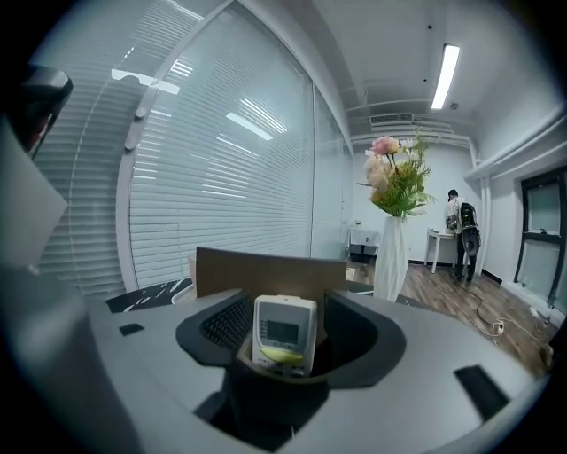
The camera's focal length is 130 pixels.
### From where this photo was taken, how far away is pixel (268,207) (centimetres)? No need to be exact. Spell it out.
seventy-one centimetres

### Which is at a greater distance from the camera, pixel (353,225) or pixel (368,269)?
pixel (353,225)

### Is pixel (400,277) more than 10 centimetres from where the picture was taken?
yes

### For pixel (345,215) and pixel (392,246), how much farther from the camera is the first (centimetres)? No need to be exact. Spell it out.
two hundred twelve centimetres

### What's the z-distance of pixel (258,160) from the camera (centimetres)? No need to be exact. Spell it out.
sixty-one centimetres

